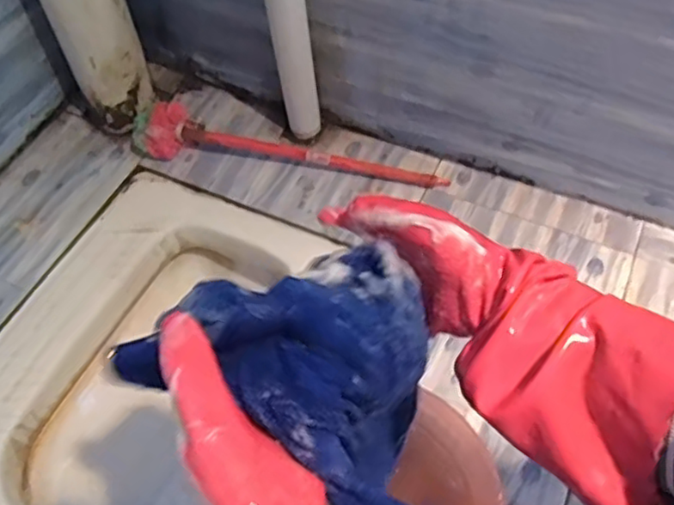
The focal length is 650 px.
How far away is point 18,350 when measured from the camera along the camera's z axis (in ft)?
2.82

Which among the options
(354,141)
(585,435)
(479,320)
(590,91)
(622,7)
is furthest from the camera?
(354,141)

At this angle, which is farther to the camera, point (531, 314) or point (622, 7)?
point (622, 7)

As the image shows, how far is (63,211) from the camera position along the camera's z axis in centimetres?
97.6

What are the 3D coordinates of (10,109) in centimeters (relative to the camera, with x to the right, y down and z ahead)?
(-50.7, -22.2, 101.4)

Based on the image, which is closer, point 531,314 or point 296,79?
point 531,314

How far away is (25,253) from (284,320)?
2.292ft

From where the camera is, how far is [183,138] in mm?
1006

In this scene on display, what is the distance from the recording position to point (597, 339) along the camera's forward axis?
15.81 inches

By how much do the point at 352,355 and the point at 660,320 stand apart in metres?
0.19

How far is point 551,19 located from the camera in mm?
757

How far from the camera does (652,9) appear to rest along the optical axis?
0.70 meters

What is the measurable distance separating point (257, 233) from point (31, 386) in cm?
35.8

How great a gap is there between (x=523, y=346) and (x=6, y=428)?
0.66 m

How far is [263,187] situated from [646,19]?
0.56 m

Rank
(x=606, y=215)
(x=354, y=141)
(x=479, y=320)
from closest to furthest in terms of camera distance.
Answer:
(x=479, y=320)
(x=606, y=215)
(x=354, y=141)

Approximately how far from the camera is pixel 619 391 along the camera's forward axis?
0.39m

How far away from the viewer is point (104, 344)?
896 millimetres

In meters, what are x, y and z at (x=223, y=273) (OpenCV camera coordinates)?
(-0.181, 0.034, 1.048)

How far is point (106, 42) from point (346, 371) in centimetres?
73.3

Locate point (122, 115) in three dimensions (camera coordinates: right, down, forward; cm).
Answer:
(-34.2, -21.8, 104.1)

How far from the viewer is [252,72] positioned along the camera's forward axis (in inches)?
41.21

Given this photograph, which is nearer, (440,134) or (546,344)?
(546,344)
